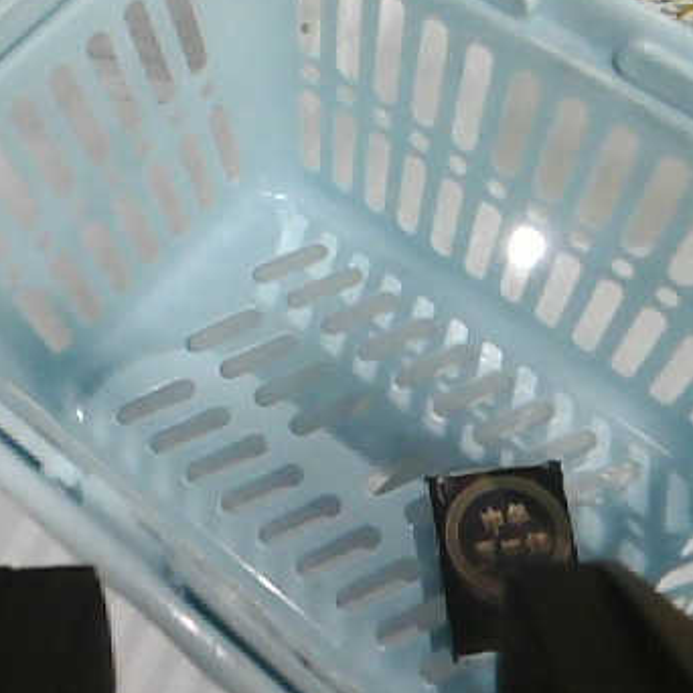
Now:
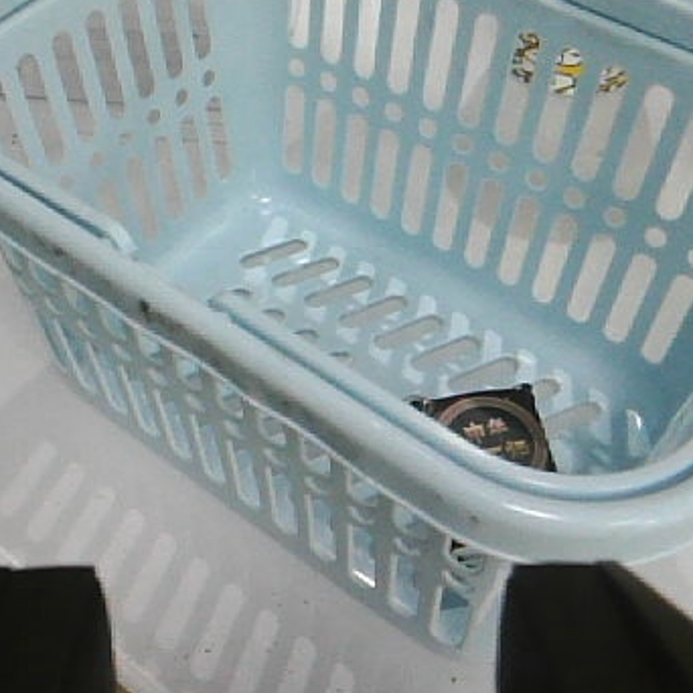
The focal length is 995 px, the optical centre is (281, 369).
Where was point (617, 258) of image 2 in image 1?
[668, 332]
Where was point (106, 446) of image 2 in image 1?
hidden
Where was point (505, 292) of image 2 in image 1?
[543, 330]
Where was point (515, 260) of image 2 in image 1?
[555, 305]
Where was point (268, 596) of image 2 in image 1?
hidden
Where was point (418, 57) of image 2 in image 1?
[446, 98]
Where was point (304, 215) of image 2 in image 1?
[325, 216]
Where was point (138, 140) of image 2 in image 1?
[128, 175]
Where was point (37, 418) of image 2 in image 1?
hidden
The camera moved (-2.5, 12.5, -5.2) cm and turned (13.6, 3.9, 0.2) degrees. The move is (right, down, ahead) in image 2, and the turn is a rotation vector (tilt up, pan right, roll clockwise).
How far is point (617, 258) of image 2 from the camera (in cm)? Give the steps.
Match in image 1: (668, 332)
Lens distortion: small
Corrected for the turn = (668, 332) rotated by (-13.6, -3.9, -0.2) degrees = (599, 568)
Shift in y = 568 − 258 = 310 px
Pixels from centre = 568 − 369 = 199 px
Depth = (focal length × move down − pixels from centre × move ahead) / shift = (995 × 12.5 − 199 × (-5.2)) / 310 = (12437.5 − (-1034.8)) / 310 = 13472.3 / 310 = 43.5 cm
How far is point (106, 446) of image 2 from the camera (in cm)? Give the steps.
Match in image 1: hidden, so can't triangulate
Estimated depth ≈ 46.8 cm
